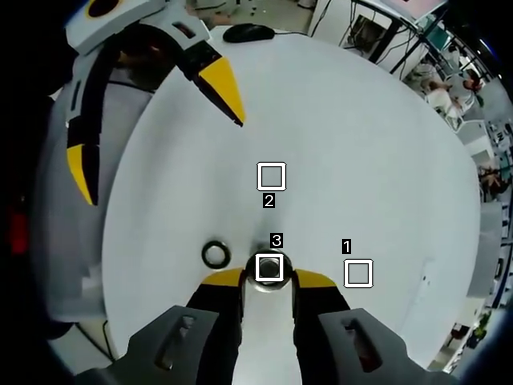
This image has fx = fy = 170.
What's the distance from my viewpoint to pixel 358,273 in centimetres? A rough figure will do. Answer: 19
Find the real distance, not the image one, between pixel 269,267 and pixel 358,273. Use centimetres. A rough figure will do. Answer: 15
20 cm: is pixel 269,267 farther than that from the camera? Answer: No
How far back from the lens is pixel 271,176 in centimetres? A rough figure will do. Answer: 20
